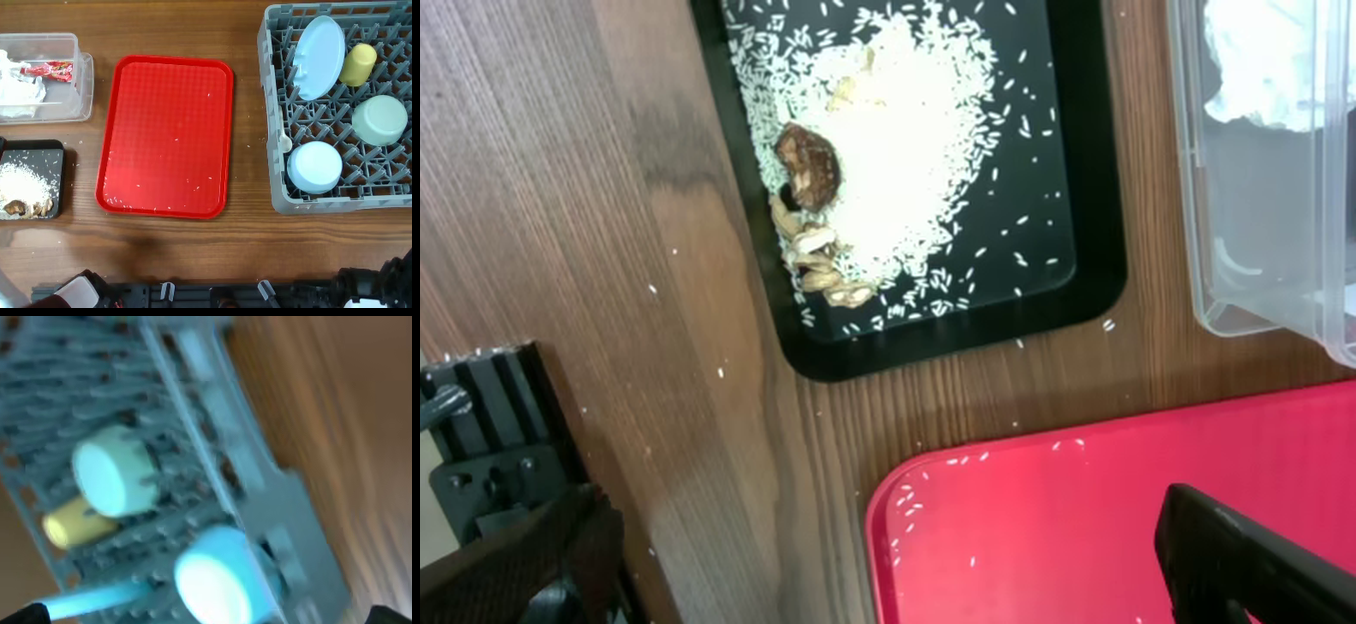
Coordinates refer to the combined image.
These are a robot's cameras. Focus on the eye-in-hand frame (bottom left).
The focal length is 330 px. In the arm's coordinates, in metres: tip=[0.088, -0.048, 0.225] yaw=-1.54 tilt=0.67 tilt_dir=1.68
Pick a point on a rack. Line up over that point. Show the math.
Rack: at (294, 539)
Where the gripper would land: (398, 435)
Gap right in the picture ≈ -0.055 m
Gap up in the picture ≈ -0.098 m
Picture right, in the arm's axes = (cos(yaw), sin(yaw)) = (cos(-1.54), sin(-1.54)) = (0.031, -1.000)
Picture up, in the arm's axes = (-sin(yaw), cos(yaw)) = (1.000, 0.031)
Move = gap right × picture right + gap up × picture up = -0.055 × (0.031, -1.000) + (-0.098) × (1.000, 0.031) = (-0.100, 0.052) m
Target = tip + move = (0.088, -0.048) + (-0.100, 0.052) = (-0.012, 0.004) m
Length of the move = √((-0.100)² + 0.052²) = 0.113 m
Lined up before moving (within 0.02 m)? 0.113 ≥ 0.02, so no
